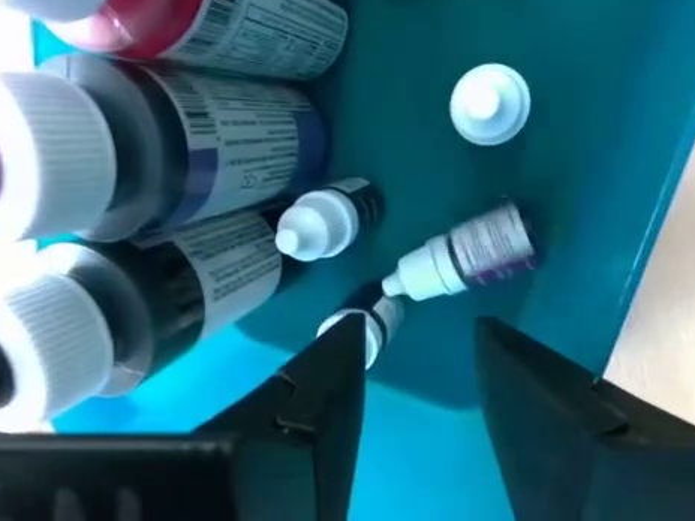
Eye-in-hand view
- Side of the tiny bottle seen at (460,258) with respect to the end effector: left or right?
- I'd say right.
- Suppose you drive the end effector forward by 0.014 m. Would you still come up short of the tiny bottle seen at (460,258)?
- yes
